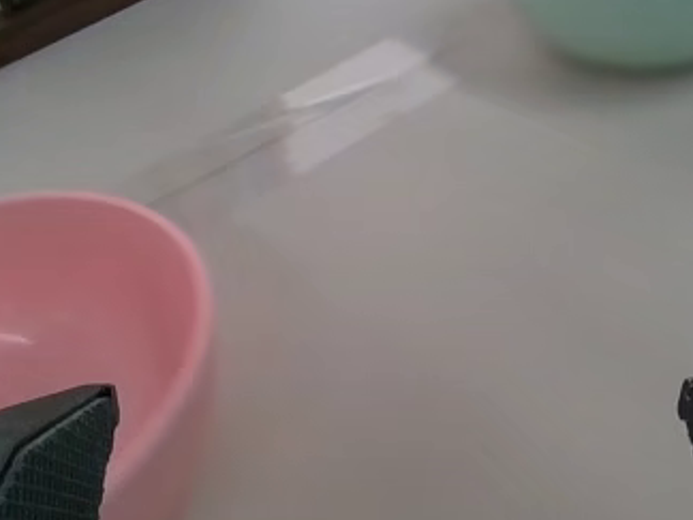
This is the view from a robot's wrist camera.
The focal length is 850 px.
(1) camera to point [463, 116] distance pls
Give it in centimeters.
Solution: Around 35.4 centimeters.
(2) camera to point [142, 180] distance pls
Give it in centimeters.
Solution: Around 36.2 centimeters.
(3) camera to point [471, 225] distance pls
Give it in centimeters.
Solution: Around 29.6 centimeters.
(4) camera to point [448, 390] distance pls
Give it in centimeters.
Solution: Around 23.7 centimeters.
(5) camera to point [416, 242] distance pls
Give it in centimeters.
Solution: Around 29.3 centimeters.
